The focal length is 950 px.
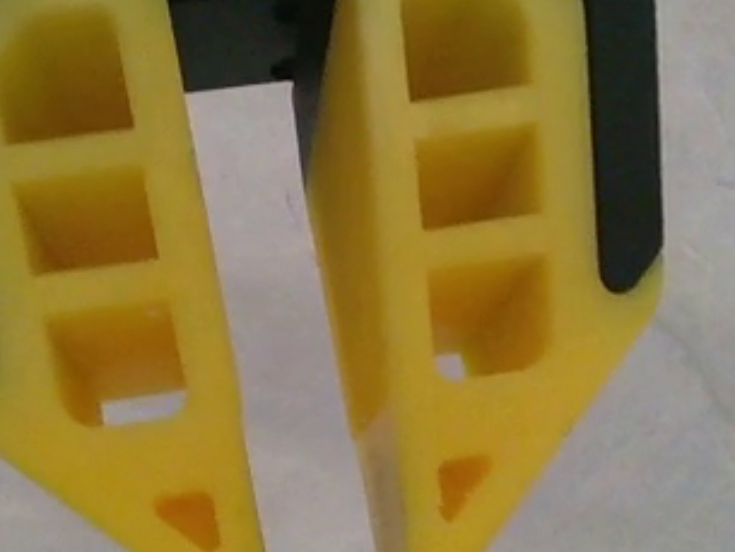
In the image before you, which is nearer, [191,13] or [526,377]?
[526,377]

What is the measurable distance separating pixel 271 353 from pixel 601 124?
288 mm

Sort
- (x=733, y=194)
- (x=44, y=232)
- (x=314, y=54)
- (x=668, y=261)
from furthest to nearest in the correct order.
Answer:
(x=733, y=194) → (x=668, y=261) → (x=314, y=54) → (x=44, y=232)

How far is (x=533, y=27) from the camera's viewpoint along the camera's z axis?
0.277ft

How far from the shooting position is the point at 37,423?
76 mm

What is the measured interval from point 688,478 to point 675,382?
44 mm

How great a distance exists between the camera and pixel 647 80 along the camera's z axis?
8.6 centimetres

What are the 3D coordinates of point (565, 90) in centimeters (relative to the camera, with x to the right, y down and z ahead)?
(1.7, -1.6, 8.5)

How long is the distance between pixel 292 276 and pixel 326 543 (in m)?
0.123

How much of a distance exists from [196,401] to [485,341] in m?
0.033

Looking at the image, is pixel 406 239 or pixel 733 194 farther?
pixel 733 194

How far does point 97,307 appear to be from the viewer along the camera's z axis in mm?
77

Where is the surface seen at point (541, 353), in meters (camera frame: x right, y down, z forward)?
(0.015, 0.007, 0.087)

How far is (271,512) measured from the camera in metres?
0.316

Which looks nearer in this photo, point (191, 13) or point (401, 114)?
point (401, 114)

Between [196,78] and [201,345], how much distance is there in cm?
6.7

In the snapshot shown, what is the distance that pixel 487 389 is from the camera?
8.5cm

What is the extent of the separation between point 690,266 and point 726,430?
0.282ft

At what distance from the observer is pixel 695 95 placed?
1.674ft

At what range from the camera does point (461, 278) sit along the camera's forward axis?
0.087 metres

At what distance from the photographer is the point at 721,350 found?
389 mm

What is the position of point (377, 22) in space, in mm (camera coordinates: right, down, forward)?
(1, -21, 82)

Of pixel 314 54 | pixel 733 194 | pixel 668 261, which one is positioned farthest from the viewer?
pixel 733 194
